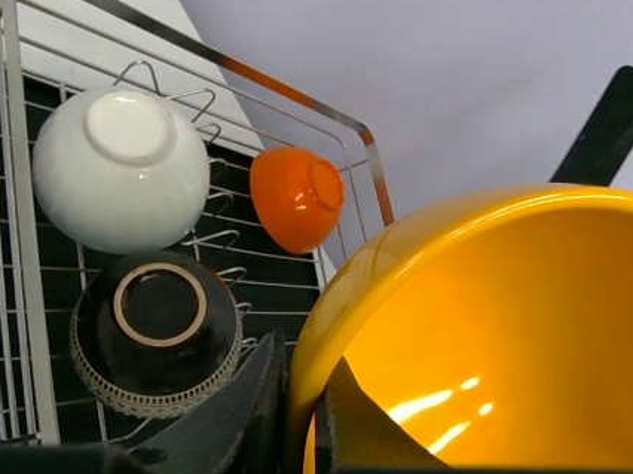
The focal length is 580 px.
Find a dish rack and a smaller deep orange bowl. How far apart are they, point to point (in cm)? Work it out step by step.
Dish rack: pixel (17, 144), depth ≈ 30.0 cm
Smaller deep orange bowl: pixel (297, 198), depth ≈ 56.8 cm
Difference in the image plane ≈ 13.3 cm
Depth difference = 56.8 − 30.0 = 26.8 cm
Straight-line distance = √(difference in the image plane² + depth difference²) = √(13.3² + 26.8²) = 29.9 cm
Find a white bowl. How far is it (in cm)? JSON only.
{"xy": [121, 165], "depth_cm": 35.0}
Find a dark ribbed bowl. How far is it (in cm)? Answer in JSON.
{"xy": [161, 330], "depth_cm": 33.6}
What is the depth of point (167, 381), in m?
0.344
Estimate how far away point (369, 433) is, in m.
0.086
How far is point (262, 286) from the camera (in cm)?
56.9
